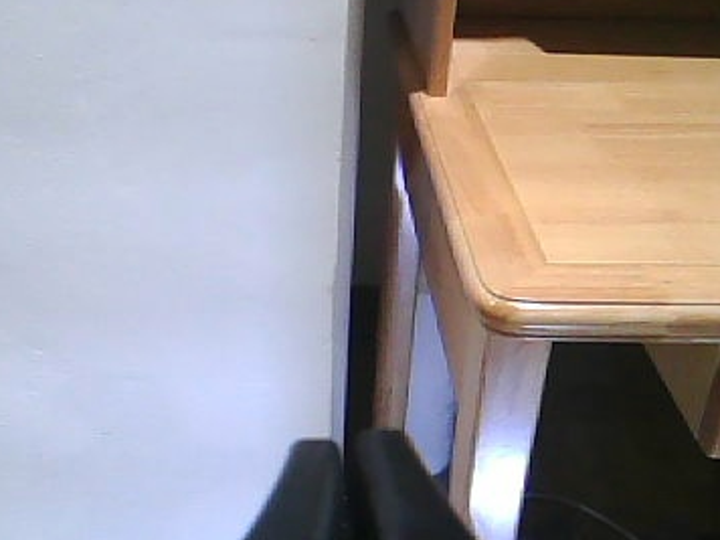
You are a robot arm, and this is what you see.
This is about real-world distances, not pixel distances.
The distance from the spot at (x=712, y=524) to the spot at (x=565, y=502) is 20.4 cm.
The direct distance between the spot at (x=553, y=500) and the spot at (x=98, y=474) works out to 74.4 cm.
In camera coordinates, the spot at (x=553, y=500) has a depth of 145.3 cm.
